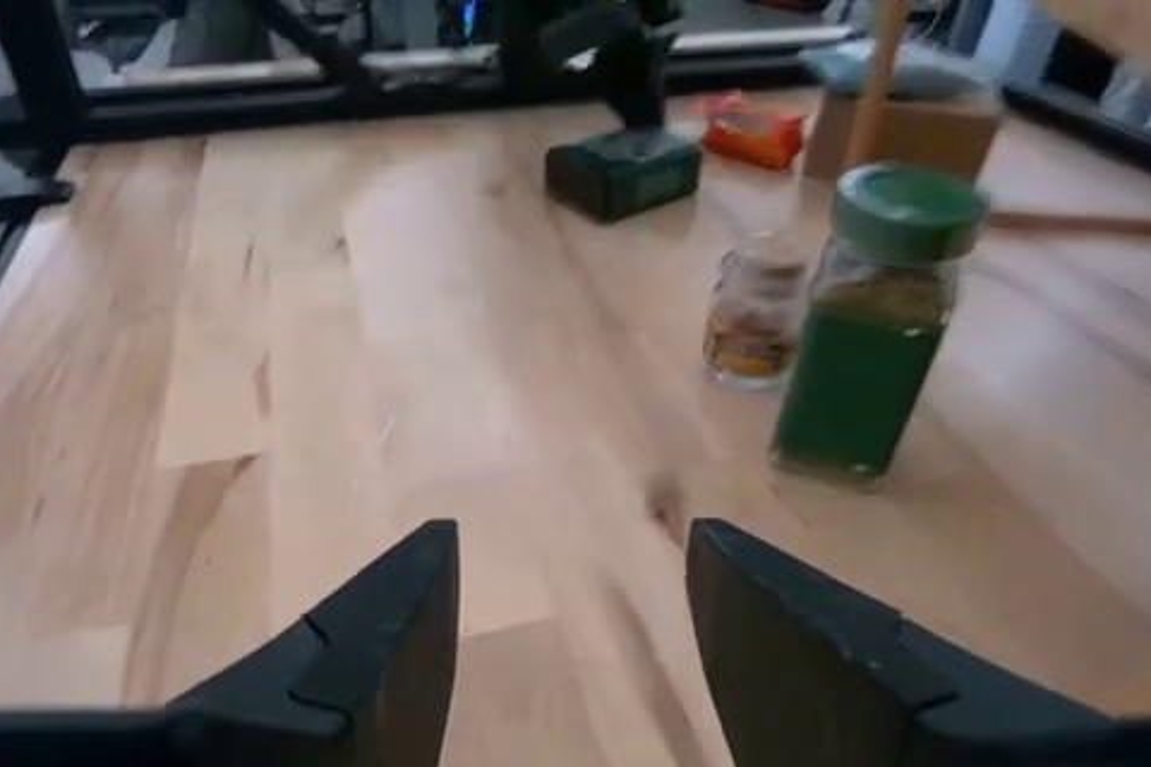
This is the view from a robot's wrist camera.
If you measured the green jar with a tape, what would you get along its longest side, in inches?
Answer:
4.3
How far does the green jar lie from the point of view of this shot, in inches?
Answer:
9.1
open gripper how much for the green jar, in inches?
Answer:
1.6
